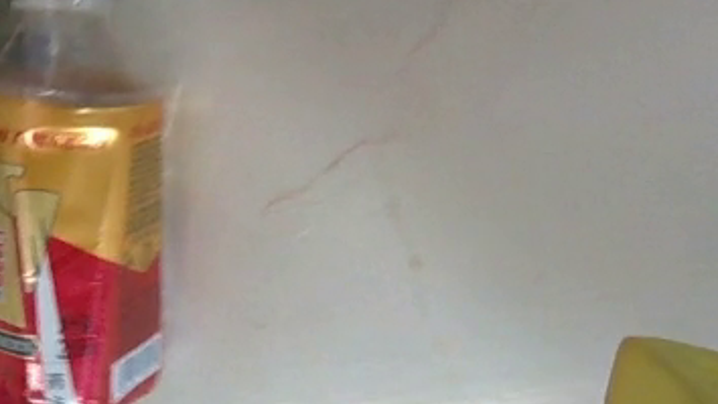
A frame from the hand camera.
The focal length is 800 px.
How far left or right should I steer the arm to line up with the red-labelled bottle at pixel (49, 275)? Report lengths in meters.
0.055 left

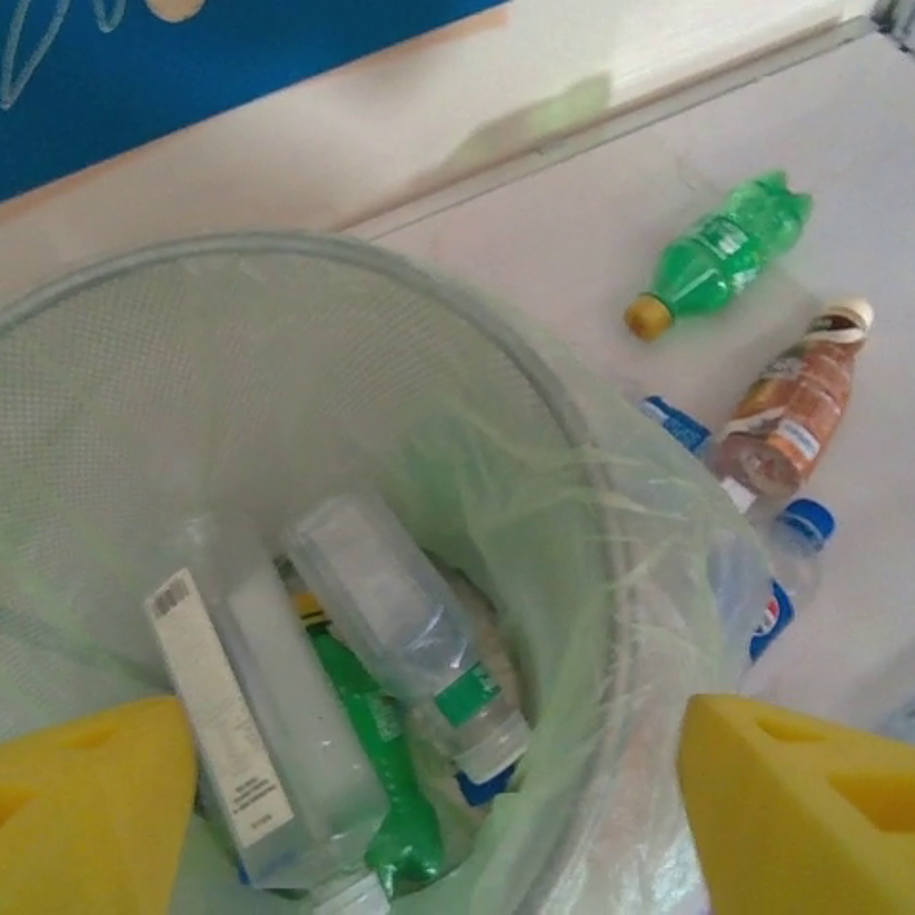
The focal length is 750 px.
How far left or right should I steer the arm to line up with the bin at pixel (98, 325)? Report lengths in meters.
0.127 left

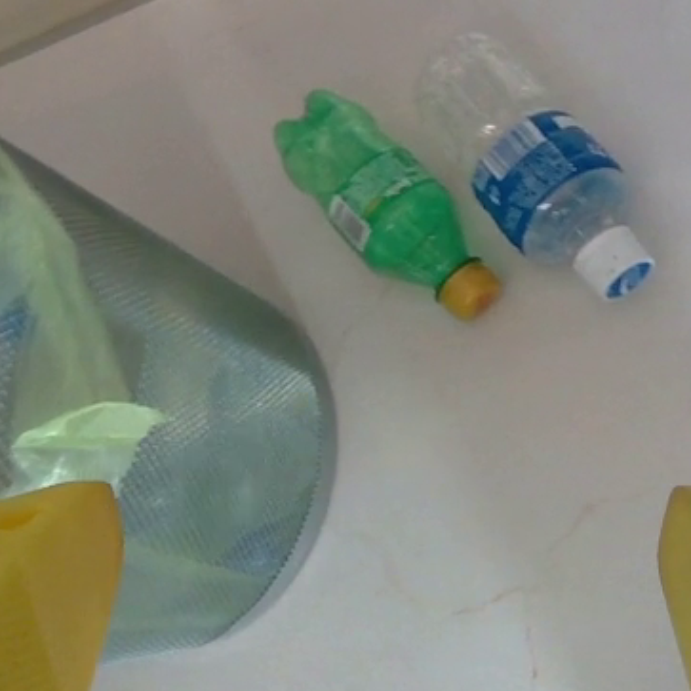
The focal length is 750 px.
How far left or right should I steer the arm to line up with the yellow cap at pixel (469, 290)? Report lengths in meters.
0.041 right

